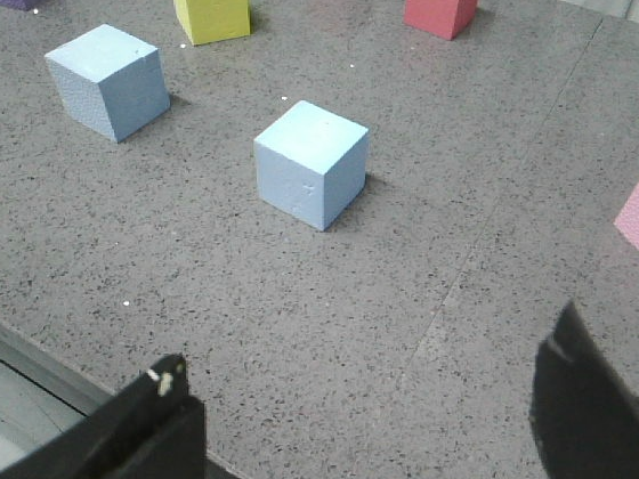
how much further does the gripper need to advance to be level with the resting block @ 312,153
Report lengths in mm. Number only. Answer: 281
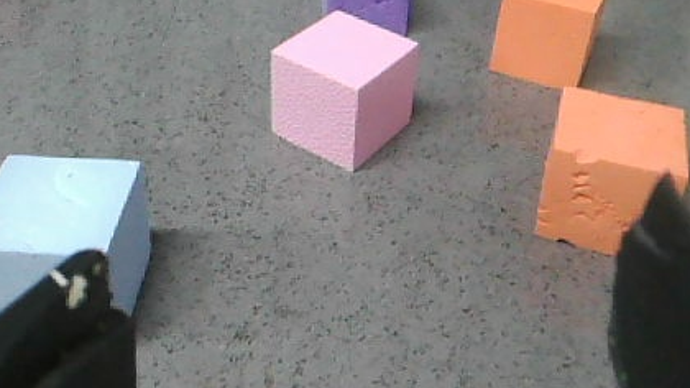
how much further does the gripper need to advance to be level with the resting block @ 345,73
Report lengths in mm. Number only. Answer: 313
